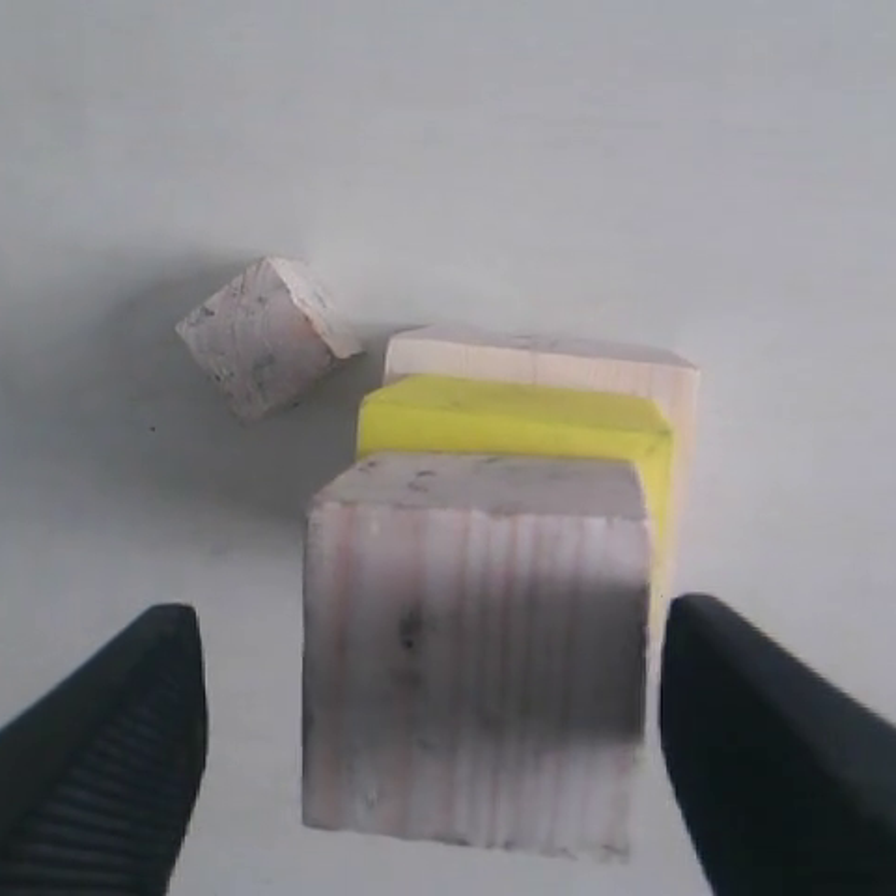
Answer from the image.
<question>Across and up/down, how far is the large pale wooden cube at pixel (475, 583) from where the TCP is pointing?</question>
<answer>right 0.6 centimeters; up 1.0 centimeters</answer>
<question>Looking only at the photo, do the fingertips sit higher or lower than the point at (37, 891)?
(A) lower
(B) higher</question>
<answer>B</answer>
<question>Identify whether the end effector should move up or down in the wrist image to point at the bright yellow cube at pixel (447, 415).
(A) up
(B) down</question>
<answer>A</answer>
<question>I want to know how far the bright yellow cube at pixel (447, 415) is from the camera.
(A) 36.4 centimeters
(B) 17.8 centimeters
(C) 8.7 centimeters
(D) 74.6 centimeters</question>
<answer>B</answer>
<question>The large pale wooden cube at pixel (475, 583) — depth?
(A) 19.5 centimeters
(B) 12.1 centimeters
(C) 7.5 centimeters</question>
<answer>B</answer>
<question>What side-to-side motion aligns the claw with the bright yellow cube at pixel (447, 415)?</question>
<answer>right 0.4 centimeters</answer>
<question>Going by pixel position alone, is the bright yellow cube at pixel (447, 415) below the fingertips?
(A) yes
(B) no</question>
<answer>B</answer>
